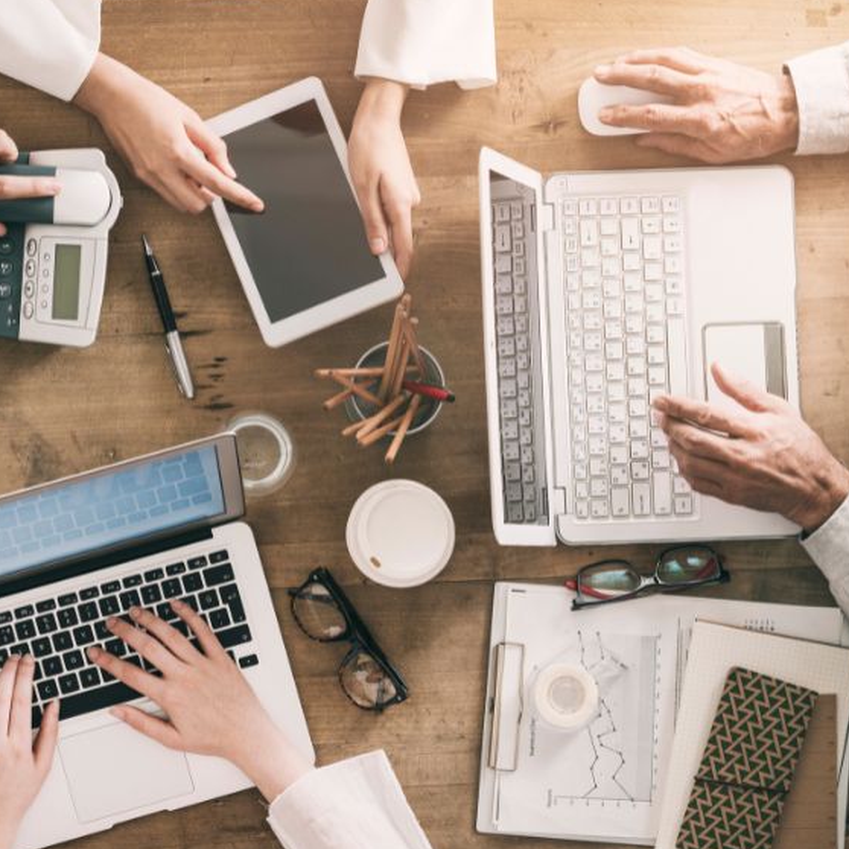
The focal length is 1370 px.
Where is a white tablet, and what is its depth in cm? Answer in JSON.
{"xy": [297, 216], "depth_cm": 120.6}
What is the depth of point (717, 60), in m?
1.217
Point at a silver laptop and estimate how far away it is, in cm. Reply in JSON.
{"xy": [69, 609], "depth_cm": 120.6}
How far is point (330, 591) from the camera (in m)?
1.203
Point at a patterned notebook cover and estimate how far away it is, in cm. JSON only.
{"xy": [746, 770], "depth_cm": 117.4}
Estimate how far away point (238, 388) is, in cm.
122.4
